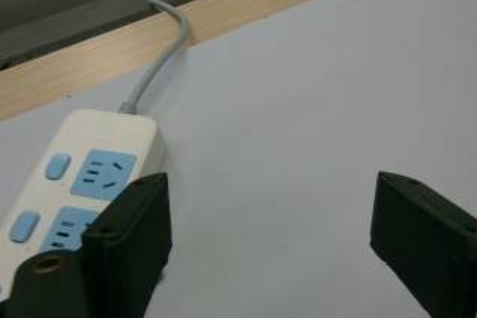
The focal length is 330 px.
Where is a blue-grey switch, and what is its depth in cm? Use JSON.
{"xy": [26, 222], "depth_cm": 19.0}
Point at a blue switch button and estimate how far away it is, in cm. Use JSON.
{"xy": [62, 159], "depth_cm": 21.0}
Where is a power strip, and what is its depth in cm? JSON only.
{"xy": [105, 150], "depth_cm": 21.5}
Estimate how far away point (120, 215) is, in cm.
7.5
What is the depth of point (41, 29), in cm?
140.5
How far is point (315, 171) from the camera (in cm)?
23.5
